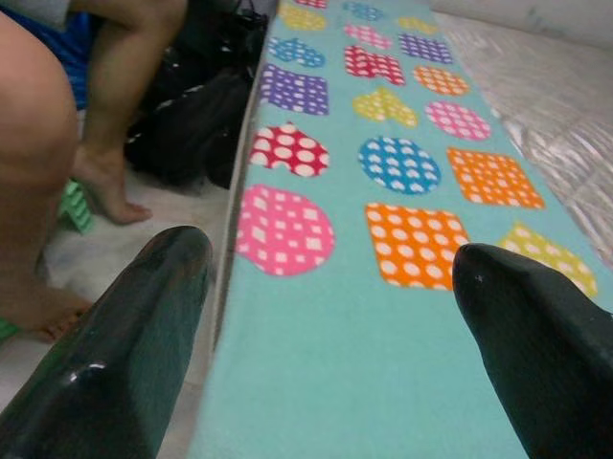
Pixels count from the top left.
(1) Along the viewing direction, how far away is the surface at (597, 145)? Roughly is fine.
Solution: ~31 in
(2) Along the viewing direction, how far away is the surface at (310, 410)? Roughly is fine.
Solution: ~12 in
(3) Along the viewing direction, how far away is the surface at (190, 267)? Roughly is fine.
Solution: ~3 in
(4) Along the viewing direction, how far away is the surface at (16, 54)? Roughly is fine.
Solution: ~12 in
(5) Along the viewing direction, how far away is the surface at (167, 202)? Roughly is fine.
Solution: ~40 in
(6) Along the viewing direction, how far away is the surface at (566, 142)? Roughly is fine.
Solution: ~30 in
